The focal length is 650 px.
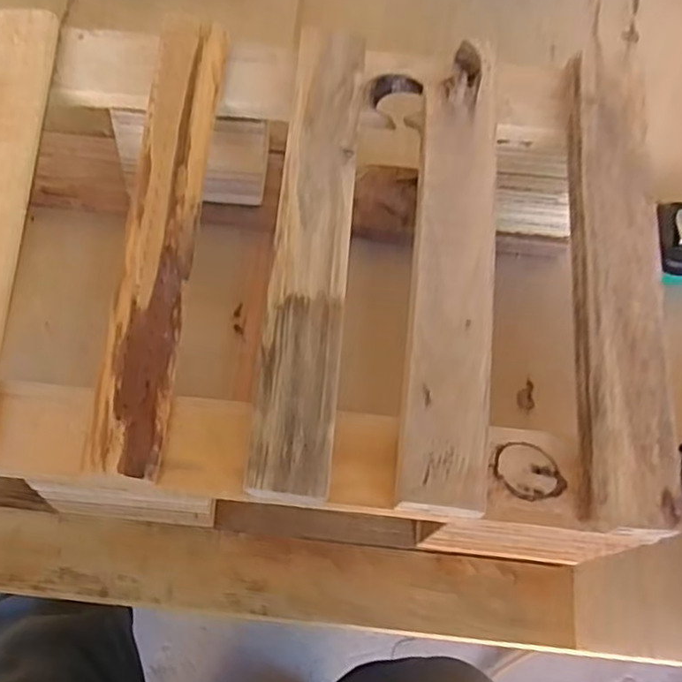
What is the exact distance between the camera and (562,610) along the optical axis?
0.486m

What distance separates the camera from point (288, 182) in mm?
473

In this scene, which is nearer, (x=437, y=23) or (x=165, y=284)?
(x=165, y=284)

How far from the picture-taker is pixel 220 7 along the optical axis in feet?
2.472

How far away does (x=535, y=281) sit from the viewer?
0.635 metres

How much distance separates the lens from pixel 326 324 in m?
0.423

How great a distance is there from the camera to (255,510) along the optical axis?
1.559 feet

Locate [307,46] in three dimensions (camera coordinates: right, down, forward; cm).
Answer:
(-3.2, -19.9, 53.2)

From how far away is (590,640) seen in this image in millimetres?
483

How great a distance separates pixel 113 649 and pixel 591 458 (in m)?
0.444

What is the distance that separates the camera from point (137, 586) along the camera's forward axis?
0.432 meters

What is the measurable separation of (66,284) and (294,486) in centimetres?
32.5

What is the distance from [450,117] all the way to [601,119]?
0.337 feet

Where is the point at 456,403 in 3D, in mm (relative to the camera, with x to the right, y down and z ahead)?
(65, 43, 411)

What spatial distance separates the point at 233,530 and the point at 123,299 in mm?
185

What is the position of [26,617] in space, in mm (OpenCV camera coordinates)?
(-297, 260, 536)

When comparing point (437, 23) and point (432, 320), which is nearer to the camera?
point (432, 320)

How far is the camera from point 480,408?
16.35 inches

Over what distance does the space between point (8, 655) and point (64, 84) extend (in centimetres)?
46.8

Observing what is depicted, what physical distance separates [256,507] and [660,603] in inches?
12.50
